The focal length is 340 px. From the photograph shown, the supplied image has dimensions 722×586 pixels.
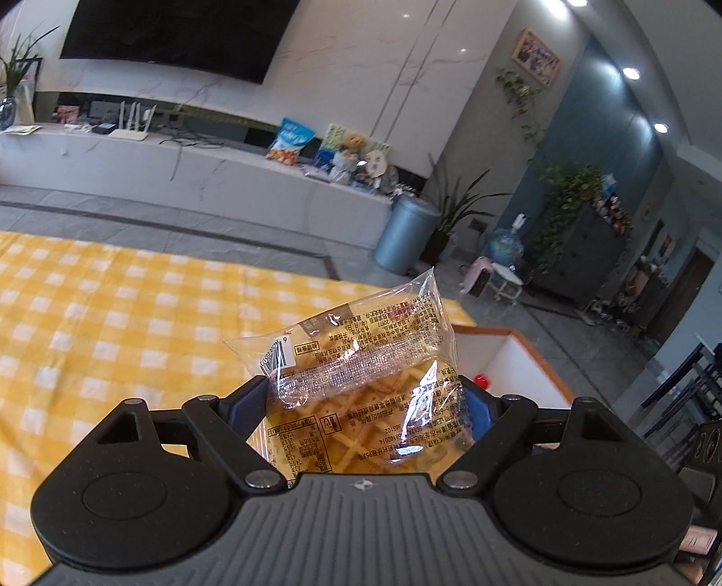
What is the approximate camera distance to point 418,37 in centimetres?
142.4

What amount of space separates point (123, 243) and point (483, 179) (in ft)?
7.03

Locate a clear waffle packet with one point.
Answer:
(361, 356)

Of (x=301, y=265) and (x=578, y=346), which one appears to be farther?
(x=578, y=346)

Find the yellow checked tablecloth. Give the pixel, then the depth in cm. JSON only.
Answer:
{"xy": [113, 316], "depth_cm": 32.5}

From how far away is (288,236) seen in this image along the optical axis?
1621mm

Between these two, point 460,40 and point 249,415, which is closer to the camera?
point 249,415

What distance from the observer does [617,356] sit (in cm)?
248.0

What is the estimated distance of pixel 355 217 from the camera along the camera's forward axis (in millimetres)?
1740

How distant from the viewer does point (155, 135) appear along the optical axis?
127.5cm

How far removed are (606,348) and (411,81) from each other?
8.982ft

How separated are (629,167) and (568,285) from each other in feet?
4.70

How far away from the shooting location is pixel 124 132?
1.16 m

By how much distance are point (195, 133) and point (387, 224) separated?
1134 millimetres

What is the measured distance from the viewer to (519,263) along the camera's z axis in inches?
89.91

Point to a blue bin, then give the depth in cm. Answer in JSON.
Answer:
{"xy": [406, 235], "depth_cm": 168.1}

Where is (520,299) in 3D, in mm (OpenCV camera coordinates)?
(1191, -2, 2360)

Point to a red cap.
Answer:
(482,380)

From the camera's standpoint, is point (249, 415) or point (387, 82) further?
point (387, 82)

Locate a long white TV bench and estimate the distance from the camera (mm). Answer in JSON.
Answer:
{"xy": [203, 180], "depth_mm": 1369}

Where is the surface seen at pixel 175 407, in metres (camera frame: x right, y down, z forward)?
(-0.183, 0.105, 0.282)

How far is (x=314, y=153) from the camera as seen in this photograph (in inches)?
67.32
